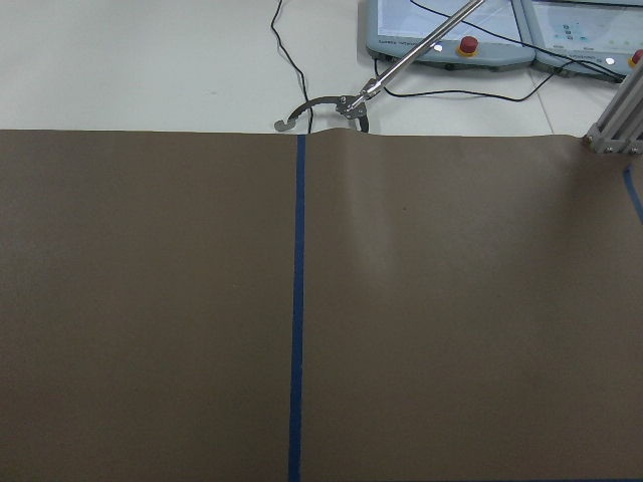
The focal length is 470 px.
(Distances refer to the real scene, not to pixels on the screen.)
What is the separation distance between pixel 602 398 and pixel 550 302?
98 mm

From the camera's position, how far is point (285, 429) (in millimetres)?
401

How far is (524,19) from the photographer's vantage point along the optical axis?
86.5 centimetres

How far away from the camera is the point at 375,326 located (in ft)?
1.488

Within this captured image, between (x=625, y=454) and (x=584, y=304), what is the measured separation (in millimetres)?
141

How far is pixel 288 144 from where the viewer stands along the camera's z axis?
22.80 inches

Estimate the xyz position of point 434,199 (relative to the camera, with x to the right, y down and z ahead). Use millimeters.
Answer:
(130, -51, 540)

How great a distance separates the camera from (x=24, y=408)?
40.3 centimetres

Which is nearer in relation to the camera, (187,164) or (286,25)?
(187,164)

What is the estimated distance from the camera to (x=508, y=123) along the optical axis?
2.504ft

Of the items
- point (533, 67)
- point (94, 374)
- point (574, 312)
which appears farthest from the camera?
point (533, 67)

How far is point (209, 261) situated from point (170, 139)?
0.186 meters

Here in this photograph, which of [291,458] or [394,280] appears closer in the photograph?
[291,458]

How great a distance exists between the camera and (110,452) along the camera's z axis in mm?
387

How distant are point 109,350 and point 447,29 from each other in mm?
731

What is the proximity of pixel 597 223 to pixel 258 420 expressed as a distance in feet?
1.397

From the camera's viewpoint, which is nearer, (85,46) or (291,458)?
(291,458)

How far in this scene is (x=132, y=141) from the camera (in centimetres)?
57.3

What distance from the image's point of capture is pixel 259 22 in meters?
0.886

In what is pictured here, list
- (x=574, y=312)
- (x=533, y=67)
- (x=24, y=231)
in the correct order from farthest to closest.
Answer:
(x=533, y=67)
(x=24, y=231)
(x=574, y=312)

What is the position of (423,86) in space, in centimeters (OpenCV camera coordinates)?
(17.4, -27.0, 80.3)

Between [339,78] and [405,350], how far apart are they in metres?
0.534

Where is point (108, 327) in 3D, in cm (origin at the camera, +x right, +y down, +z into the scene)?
(-20.4, 8.0, 44.4)
